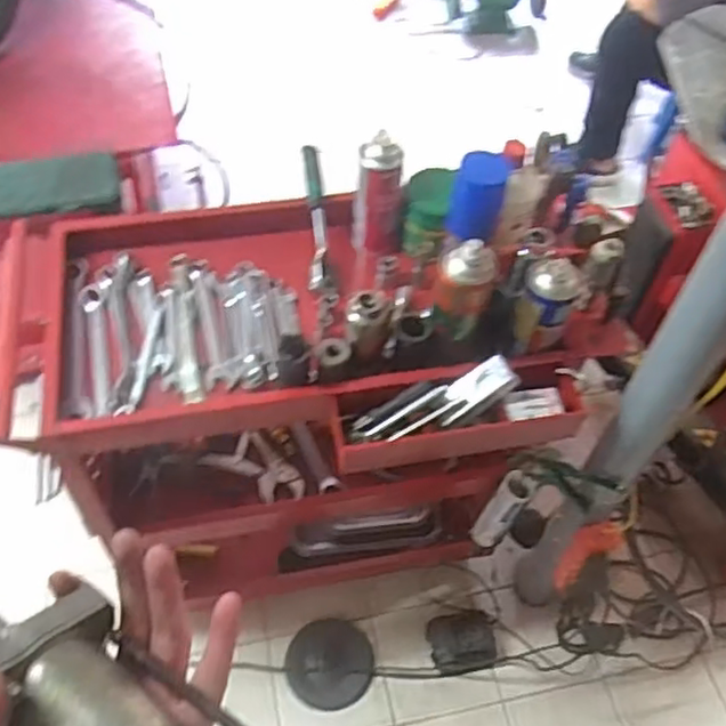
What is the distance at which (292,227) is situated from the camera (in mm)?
1054

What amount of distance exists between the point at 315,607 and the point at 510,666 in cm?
37.0

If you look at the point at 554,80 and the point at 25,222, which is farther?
the point at 554,80

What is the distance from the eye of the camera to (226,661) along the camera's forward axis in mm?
352

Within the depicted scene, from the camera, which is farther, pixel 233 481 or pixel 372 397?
pixel 233 481

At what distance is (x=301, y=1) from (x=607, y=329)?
1783 millimetres

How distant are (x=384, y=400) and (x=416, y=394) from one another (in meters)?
0.042

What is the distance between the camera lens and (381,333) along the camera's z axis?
0.884 meters

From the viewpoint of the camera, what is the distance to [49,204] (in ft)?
3.617

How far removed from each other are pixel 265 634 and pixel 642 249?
1017 millimetres

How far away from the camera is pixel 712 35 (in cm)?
134.8

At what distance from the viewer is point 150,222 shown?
103.7cm

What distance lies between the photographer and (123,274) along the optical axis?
40.35 inches

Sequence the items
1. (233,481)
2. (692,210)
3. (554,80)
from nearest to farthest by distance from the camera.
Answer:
(233,481) < (692,210) < (554,80)

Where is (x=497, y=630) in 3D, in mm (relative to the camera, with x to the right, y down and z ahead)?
(251, 500, 1405)

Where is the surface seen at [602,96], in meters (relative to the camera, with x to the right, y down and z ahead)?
(0.618, -0.689, 1.943)

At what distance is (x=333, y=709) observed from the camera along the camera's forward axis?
132.3cm

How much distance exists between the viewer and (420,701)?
133.0 centimetres

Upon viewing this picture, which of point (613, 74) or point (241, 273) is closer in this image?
point (241, 273)

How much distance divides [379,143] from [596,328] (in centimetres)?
37.0

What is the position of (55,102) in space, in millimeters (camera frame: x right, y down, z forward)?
(-527, -447, 1289)

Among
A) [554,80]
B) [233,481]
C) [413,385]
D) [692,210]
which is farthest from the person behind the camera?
[554,80]

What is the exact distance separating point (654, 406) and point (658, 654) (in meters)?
0.655
